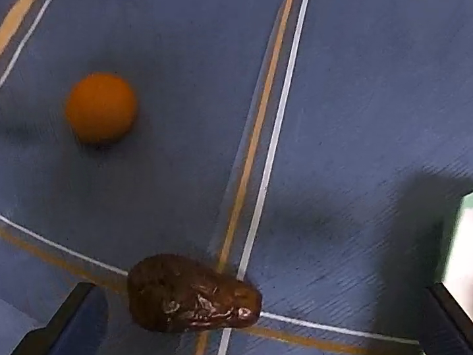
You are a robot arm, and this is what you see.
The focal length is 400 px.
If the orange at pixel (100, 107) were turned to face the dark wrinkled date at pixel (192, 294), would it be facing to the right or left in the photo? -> right
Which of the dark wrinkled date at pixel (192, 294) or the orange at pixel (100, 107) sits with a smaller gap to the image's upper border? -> the orange
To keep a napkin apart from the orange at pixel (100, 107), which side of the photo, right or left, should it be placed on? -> right
